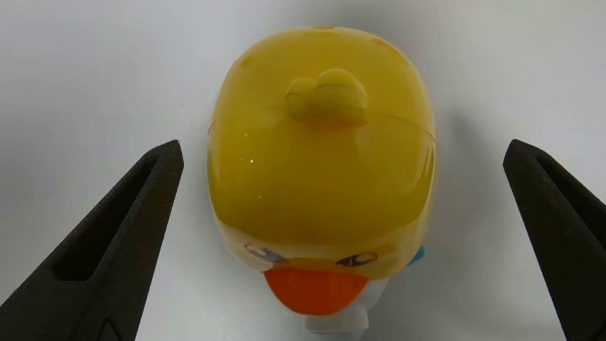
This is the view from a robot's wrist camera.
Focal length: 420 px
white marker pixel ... Not in view.
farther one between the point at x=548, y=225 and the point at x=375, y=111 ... The point at x=548, y=225.
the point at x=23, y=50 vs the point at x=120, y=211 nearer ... The point at x=120, y=211.
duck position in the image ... x=322, y=162
